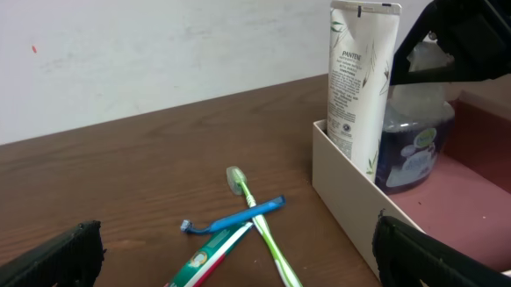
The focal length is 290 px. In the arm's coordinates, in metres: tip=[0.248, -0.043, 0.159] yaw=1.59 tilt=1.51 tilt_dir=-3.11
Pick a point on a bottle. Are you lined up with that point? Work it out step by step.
Bottle: at (418, 122)
Spot straight below the gripper: below the picture
Offset right in the picture ≈ 0.172 m
Offset up in the picture ≈ 0.178 m
Picture right, in the arm's axes = (cos(yaw), sin(yaw)) = (cos(1.59), sin(1.59)) = (-0.019, 1.000)
Picture up, in the arm's axes = (-sin(yaw), cos(yaw)) = (-1.000, -0.019)
Move = offset right × picture right + offset up × picture up = 0.172 × (-0.019, 1.000) + 0.178 × (-1.000, -0.019) = (-0.181, 0.169) m
New position = tip + move = (0.248, -0.043) + (-0.181, 0.169) = (0.067, 0.126) m
Length of the move = √((-0.181)² + 0.169²) = 0.248 m
Lined up (within 0.02 m)? 0.248 ≥ 0.02, so no
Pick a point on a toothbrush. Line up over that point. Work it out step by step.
Toothbrush: at (234, 175)
Spot straight below the gripper: below the picture
Offset right in the picture ≈ -0.015 m
Offset up in the picture ≈ 0.227 m
Picture right, in the arm's axes = (cos(yaw), sin(yaw)) = (cos(1.59), sin(1.59)) = (-0.019, 1.000)
Picture up, in the arm's axes = (-sin(yaw), cos(yaw)) = (-1.000, -0.019)
Move = offset right × picture right + offset up × picture up = -0.015 × (-0.019, 1.000) + 0.227 × (-1.000, -0.019) = (-0.227, -0.019) m
New position = tip + move = (0.248, -0.043) + (-0.227, -0.019) = (0.021, -0.062) m
Length of the move = √((-0.227)² + (-0.019)²) = 0.228 m
Lined up before moving (within 0.02 m)? 0.228 ≥ 0.02, so no
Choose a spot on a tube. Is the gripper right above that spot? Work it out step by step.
Tube: at (365, 21)
Spot straight below the gripper: below the picture
Offset right in the picture ≈ 0.108 m
Offset up in the picture ≈ 0.173 m
Picture right, in the arm's axes = (cos(yaw), sin(yaw)) = (cos(1.59), sin(1.59)) = (-0.019, 1.000)
Picture up, in the arm's axes = (-sin(yaw), cos(yaw)) = (-1.000, -0.019)
Move = offset right × picture right + offset up × picture up = 0.108 × (-0.019, 1.000) + 0.173 × (-1.000, -0.019) = (-0.175, 0.105) m
New position = tip + move = (0.248, -0.043) + (-0.175, 0.105) = (0.073, 0.062) m
Length of the move = √((-0.175)² + 0.105²) = 0.204 m
Lined up (within 0.02 m)? 0.204 ≥ 0.02, so no
